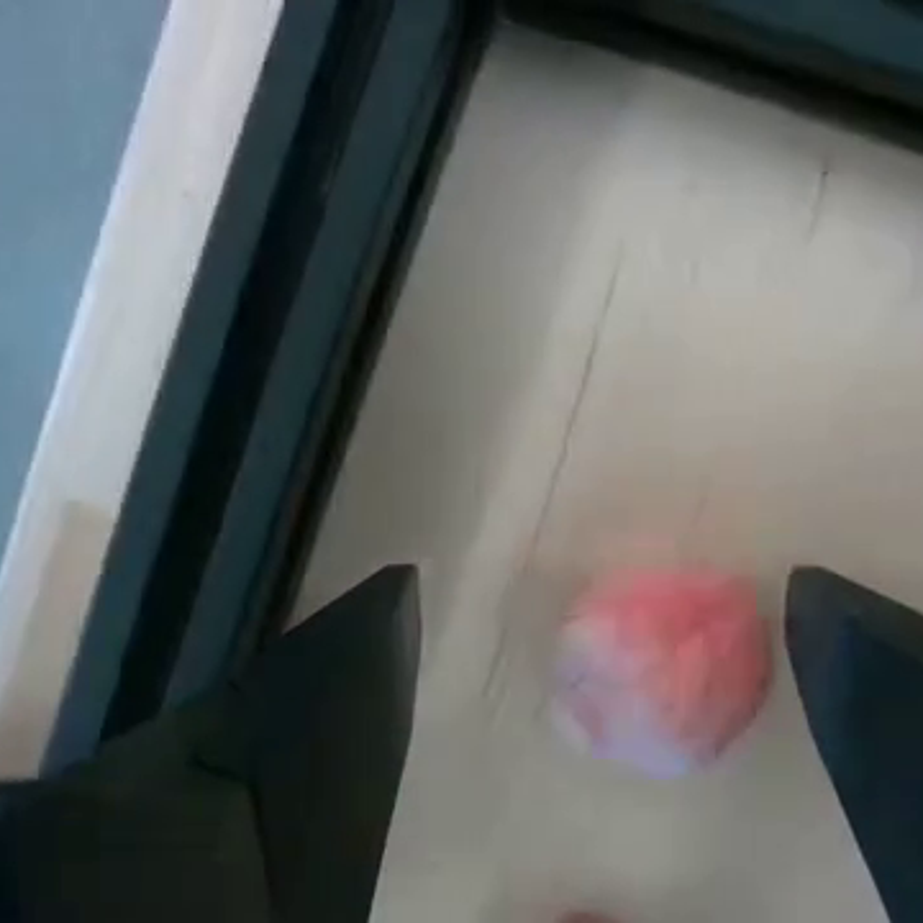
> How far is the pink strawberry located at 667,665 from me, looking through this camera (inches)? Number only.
4.5
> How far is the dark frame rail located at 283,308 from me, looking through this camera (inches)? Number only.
4.0
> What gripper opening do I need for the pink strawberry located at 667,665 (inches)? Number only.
1.2
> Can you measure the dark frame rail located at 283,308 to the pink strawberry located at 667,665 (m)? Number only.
0.068
